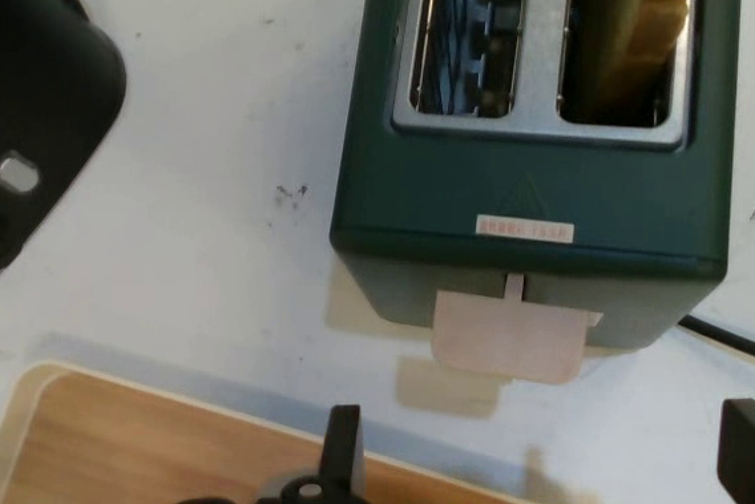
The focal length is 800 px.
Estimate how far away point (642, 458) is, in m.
0.39
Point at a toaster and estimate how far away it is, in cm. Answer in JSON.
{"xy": [475, 186], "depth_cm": 26.0}
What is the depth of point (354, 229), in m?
0.27
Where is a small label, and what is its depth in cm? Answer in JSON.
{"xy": [499, 226], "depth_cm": 25.6}
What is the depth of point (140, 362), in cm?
43.2
